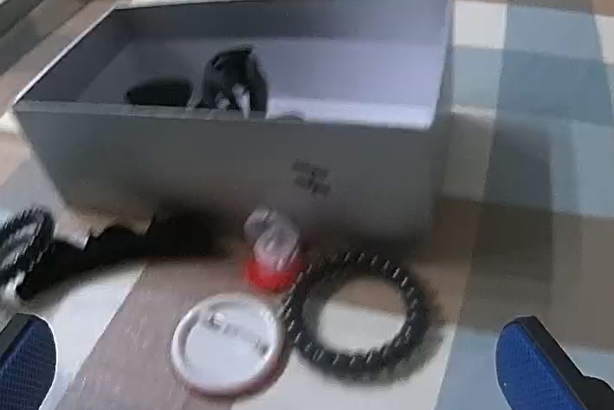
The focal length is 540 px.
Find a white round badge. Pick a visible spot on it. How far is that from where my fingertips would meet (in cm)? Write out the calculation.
Where the fingertips would meet: pixel (282, 312), depth ~ 12.9 cm
White round badge: pixel (229, 344), depth ~ 18.3 cm
Forward = object depth - fingertip depth = 18.3 - 12.9 = 5.4 cm
Right of the fingertips ~ -1.9 cm
Down from the fingertips ~ 2.8 cm
Distance = sqrt(forward**2 + right**2 + down**2) = sqrt(5.4**2 + (-1.9)**2 + 2.8**2) = 6.4 cm
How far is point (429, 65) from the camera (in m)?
0.245
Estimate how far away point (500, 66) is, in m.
0.283
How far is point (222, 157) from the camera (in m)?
0.193
